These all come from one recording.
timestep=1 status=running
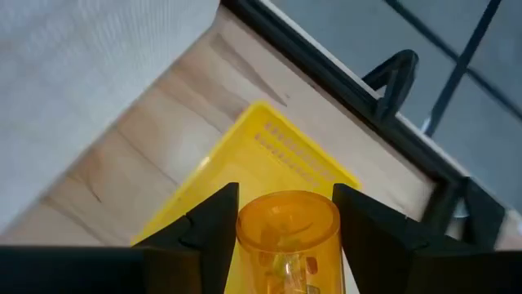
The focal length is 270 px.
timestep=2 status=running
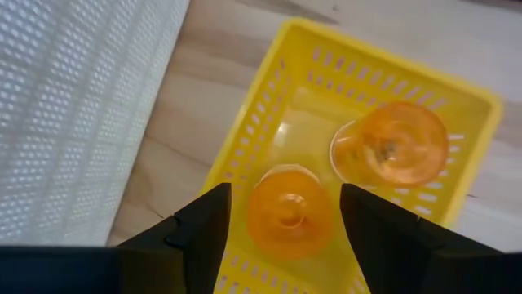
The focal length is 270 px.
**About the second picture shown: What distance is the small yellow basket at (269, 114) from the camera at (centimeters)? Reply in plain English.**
The small yellow basket at (269, 114) has a depth from the camera of 16.4 centimetres.

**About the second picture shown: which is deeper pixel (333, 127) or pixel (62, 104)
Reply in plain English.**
Ranking pixel (333, 127) and pixel (62, 104) by depth, the farther comes out as pixel (333, 127).

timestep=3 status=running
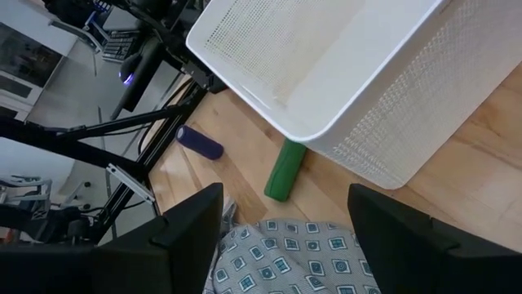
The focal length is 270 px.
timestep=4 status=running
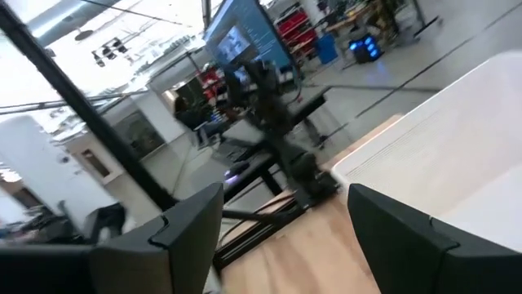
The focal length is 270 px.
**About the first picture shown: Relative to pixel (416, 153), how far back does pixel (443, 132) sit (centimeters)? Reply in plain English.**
Relative to the camera, pixel (443, 132) is deeper than pixel (416, 153) by 110.9 centimetres.

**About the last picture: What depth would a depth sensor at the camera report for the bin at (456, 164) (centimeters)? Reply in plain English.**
The scene depth at the bin at (456, 164) is 49.2 centimetres.

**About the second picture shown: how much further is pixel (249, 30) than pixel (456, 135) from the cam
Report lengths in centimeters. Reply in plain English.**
Pixel (249, 30) sits deeper in the scene than pixel (456, 135), by 6.4 centimetres.

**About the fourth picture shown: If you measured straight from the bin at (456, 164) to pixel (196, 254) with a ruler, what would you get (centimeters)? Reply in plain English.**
In the real scene, the bin at (456, 164) and pixel (196, 254) are separated by 56.7 centimetres, point to point.

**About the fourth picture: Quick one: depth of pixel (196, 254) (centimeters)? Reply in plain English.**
Seen from the camera, pixel (196, 254) lies at a depth of 7.6 centimetres.

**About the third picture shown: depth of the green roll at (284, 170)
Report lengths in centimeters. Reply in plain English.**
In camera coordinates, the green roll at (284, 170) has a depth of 42.0 centimetres.

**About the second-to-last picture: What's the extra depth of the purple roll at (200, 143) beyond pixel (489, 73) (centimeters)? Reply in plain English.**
The purple roll at (200, 143) is farther from the camera than pixel (489, 73) by 27.3 centimetres.

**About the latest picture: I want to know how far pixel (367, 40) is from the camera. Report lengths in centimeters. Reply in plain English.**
From the look of it, pixel (367, 40) is 464.7 centimetres from the camera.

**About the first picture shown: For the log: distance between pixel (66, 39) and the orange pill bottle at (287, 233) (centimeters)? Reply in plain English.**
The segment joining pixel (66, 39) and the orange pill bottle at (287, 233) has a length of 12.3 centimetres.

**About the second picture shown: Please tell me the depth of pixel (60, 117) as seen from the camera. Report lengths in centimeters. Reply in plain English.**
In camera coordinates, pixel (60, 117) has a depth of 12.2 centimetres.

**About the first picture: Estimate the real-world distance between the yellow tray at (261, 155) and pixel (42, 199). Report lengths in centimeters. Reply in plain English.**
The vector from the yellow tray at (261, 155) to pixel (42, 199) has a length of 18.3 centimetres.

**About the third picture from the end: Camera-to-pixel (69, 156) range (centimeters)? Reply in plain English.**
Pixel (69, 156) sits 13.6 centimetres from the camera.

